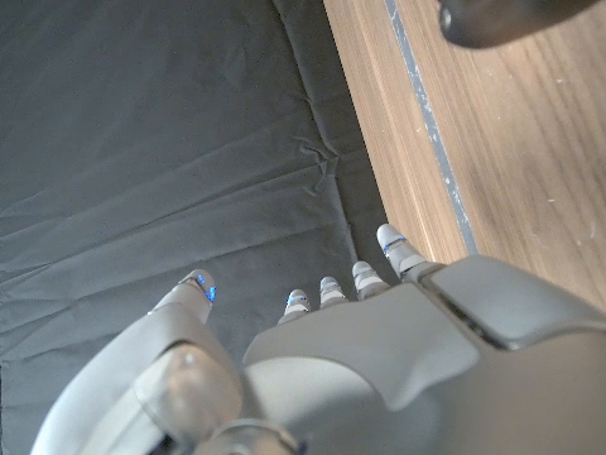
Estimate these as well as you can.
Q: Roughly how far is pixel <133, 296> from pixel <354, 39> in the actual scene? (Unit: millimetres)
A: 558 mm.
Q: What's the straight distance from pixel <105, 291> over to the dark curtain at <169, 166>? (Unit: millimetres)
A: 260 mm.
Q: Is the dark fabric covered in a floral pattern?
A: No, it is plain.
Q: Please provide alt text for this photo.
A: A grey robotic hand extends beside a wood-grain surface, with creased dark fabric to the left.
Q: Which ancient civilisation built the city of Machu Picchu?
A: Machu Picchu was built by the Inca civilisation in the fifteenth century.
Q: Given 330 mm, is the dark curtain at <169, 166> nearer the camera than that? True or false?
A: False.
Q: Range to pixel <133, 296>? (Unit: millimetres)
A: 520 mm.
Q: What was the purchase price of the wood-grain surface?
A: The photo cannot show that.
